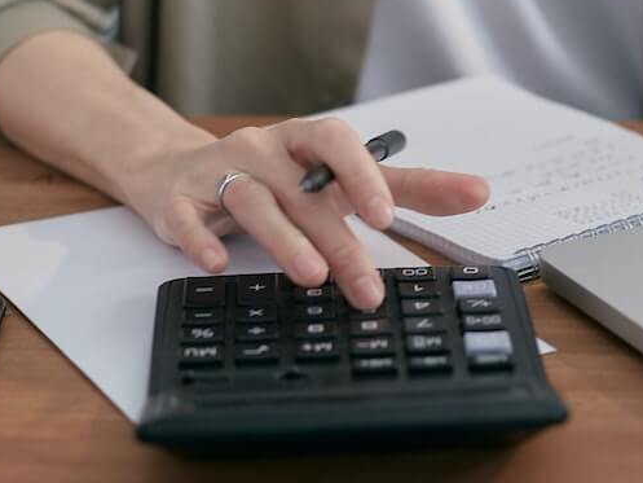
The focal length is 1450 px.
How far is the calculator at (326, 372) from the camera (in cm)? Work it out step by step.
Endpoints: (136, 423), (567, 410)
True size ≈ 16.3 cm
Size in the image = √((567 - 136)² + (423 - 410)²) = 431 px
Depth = focal length · true size / size in the image = 1450 · 16.3 / 431 = 54.8 cm
